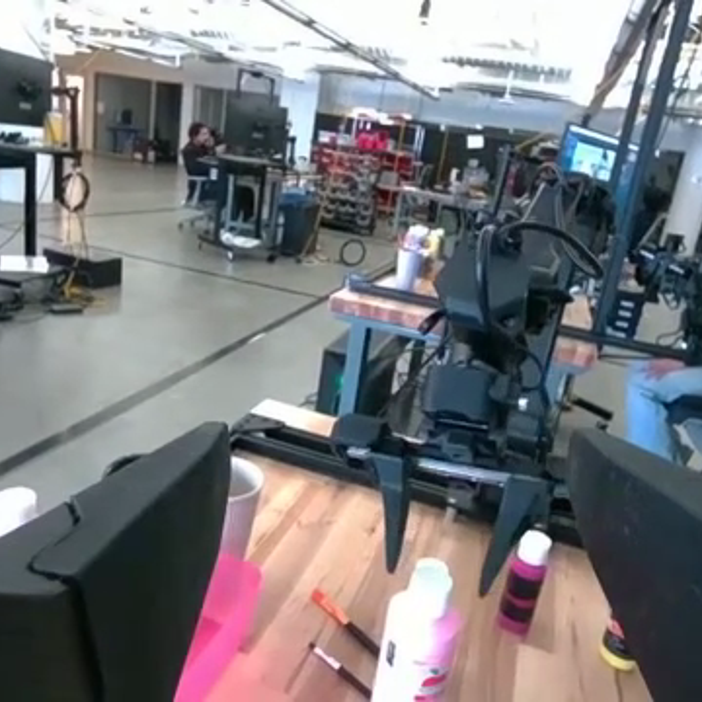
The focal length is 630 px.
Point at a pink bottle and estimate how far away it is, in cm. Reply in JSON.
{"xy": [424, 621], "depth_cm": 41.8}
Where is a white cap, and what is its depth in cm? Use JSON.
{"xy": [535, 556], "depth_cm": 59.9}
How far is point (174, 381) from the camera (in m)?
3.407
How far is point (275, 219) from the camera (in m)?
5.738
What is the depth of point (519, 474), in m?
0.434
